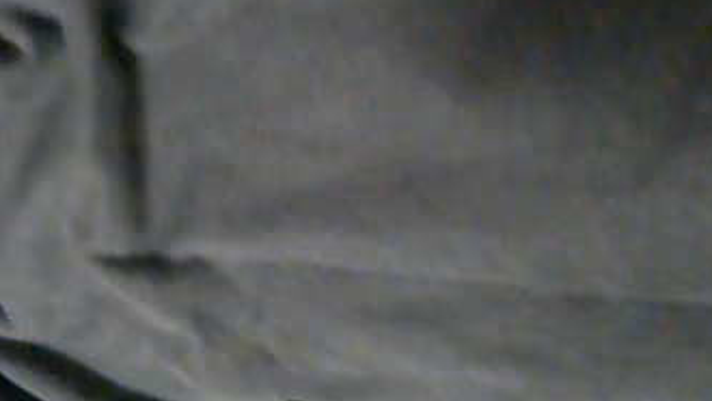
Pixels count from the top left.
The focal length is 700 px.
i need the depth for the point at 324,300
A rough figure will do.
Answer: About 16 cm from the camera.
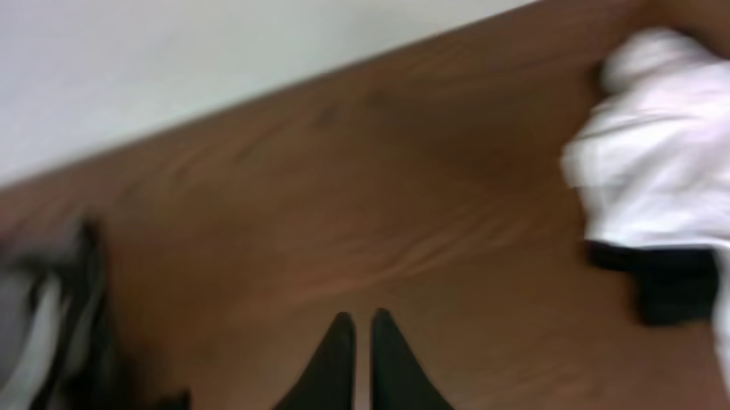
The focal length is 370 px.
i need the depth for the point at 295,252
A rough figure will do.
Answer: About 50 cm from the camera.
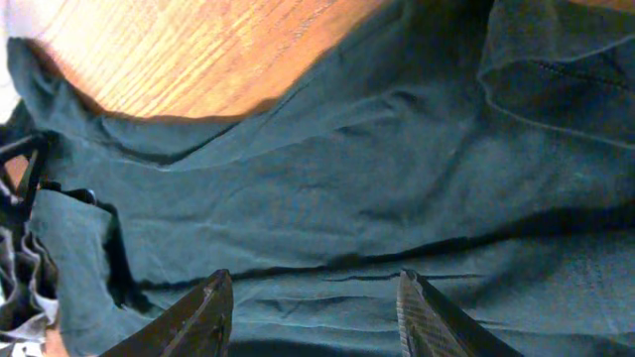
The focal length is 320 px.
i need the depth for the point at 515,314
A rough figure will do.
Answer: About 14 cm from the camera.
